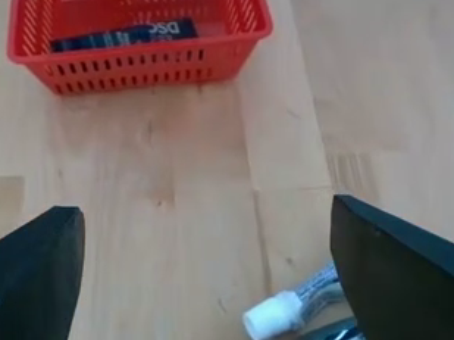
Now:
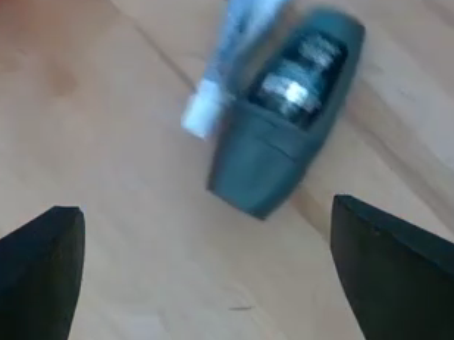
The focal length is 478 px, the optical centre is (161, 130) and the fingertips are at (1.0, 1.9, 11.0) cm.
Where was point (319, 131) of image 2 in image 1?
out of view
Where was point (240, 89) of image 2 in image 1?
[310, 324]
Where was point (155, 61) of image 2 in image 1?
[251, 236]
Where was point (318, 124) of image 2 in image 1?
out of view
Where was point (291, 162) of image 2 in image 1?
out of view
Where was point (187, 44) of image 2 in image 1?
[287, 247]
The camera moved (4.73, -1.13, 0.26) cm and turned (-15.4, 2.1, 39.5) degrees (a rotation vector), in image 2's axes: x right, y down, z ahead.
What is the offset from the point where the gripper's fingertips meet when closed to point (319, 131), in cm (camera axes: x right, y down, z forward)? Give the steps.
In image 1: out of view, so can't triangulate
Depth ≈ 21.5 cm
Right of the camera = (x − centre x) × depth ÷ focal length = (319 − 161) × 21.5 ÷ 478 = 7.1 cm
Down from the camera = (y − centre y) × depth ÷ focal length = (131 − 130) × 21.5 ÷ 478 = 0.0 cm
From the fingertips = (right, down, depth) − fingertips = (7.1, 0.0, 21.5) − (1.0, 1.9, 11.0) = (6.1, -1.9, 10.5) cm
Between the fingers? no
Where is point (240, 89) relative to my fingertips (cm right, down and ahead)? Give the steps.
In image 1: (310, 324)
Lens distortion: small
Corrected for the turn = (310, 324) rotated by (15.4, -2.1, -39.5) degrees = (330, 71)
Disparity in x = 330 − 240 = 90 px
Pixels from centre = 330 − 161 = 169 px
Depth = (focal length × move right − pixels from centre × move ahead) ÷ disparity = (478 × 4.73 − 169 × 0.26) ÷ 90 = (2260.94 − 43.94) ÷ 90 = 2217 ÷ 90 = 24.6 cm
Right of the camera = (x − centre x) × depth ÷ focal length = (240 − 161) × 24.6 ÷ 478 = 4.1 cm
Down from the camera = (y − centre y) × depth ÷ focal length = (89 − 130) × 24.6 ÷ 478 = -2.1 cm
From the fingertips = (right, down, depth) − fingertips = (4.1, -2.1, 24.6) − (1.0, 1.9, 11.0) = (3.1, -4.0, 13.6) cm
Between the fingers? no
